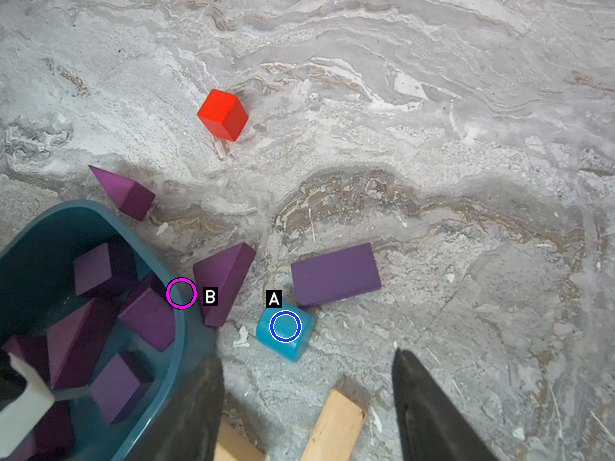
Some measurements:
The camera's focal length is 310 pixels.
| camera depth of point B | 19.3 centimeters. |
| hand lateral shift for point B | Left by 8.0 centimeters. |
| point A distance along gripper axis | 8.2 centimeters. |
